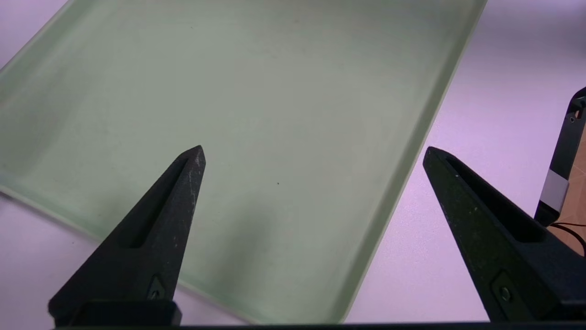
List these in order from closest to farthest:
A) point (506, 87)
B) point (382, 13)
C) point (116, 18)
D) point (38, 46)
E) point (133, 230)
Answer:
point (133, 230), point (38, 46), point (116, 18), point (382, 13), point (506, 87)

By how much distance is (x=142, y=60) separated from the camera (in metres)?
0.212

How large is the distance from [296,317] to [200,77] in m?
0.189

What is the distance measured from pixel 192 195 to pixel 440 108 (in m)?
0.246

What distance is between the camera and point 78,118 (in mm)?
196

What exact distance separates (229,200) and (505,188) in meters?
0.253

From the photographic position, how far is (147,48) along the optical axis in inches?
8.44

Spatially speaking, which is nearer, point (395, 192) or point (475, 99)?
point (395, 192)

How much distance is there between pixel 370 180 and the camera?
9.49 inches

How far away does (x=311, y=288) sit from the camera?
21.6 cm

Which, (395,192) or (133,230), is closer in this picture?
(133,230)

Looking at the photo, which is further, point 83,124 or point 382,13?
point 382,13

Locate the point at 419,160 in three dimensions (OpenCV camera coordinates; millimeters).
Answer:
(110, -6, 257)

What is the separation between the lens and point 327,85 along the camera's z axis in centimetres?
24.5

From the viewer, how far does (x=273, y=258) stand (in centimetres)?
21.2

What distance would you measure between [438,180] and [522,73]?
0.932 feet

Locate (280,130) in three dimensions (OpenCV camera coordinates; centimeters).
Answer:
(-0.9, -2.8, 22.9)

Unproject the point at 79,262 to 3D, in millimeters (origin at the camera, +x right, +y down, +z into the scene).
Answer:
(-135, 60, 185)

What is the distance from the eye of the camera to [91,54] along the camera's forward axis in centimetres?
20.4

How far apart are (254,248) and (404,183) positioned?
5.20 inches

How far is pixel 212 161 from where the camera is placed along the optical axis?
213 mm

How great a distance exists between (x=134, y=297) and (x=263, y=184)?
0.513 feet

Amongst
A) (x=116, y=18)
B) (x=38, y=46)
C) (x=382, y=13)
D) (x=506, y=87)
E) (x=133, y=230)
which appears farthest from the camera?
(x=506, y=87)
